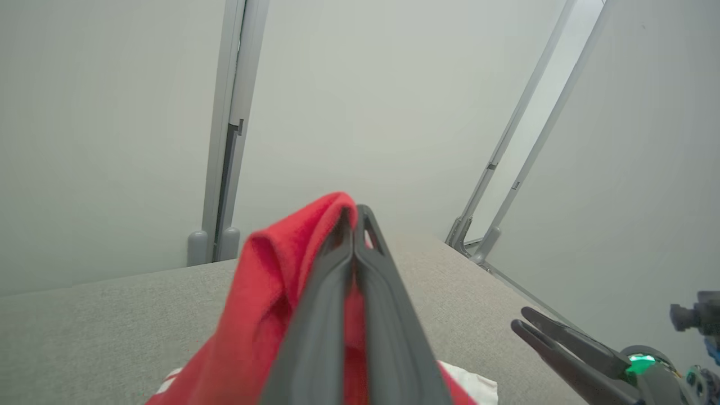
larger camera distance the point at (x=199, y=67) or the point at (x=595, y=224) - The point at (x=595, y=224)
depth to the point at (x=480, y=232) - 136 centimetres
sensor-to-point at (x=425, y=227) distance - 120 centimetres
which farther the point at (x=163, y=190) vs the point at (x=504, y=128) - The point at (x=504, y=128)
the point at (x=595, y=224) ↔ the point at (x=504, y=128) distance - 50 centimetres
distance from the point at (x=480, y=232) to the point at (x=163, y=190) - 129 centimetres
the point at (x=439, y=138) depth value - 96 centimetres
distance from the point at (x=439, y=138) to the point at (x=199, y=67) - 74 centimetres
